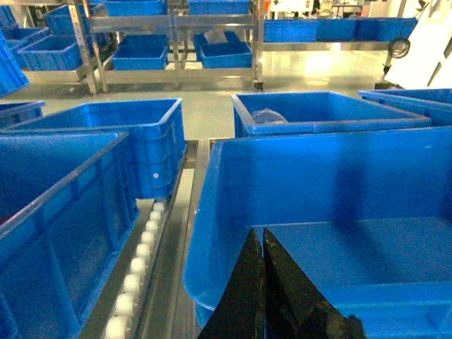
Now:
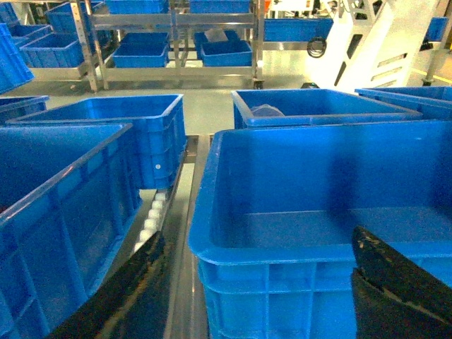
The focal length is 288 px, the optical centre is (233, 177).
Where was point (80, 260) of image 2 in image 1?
[71, 283]
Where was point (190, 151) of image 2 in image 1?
[189, 156]
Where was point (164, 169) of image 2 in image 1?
[162, 177]
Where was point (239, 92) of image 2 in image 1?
[239, 96]
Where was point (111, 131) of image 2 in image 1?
[106, 141]
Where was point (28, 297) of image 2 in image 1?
[7, 335]
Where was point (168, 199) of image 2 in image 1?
[167, 209]
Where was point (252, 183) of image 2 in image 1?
[254, 195]
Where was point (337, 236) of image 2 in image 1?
[343, 251]
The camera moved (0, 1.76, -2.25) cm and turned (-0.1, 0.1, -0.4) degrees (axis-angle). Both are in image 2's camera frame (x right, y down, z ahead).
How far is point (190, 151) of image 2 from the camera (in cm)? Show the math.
Match in image 1: (189, 156)
Lens distortion: small
With the camera's turn undone = (189, 156) rotated by (0.1, -0.1, 0.4) degrees = (189, 155)
Shift in y = 155 − 151 = 4 px, too small to triangulate
Depth by eye ≈ 101.0 cm
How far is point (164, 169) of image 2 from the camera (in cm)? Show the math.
Match in image 1: (162, 177)
Lens distortion: small
With the camera's turn undone = (162, 177) rotated by (0.1, -0.1, 0.4) degrees = (161, 176)
Shift in y = 176 − 169 = 7 px, too small to triangulate
Depth by eye ≈ 62.4 cm
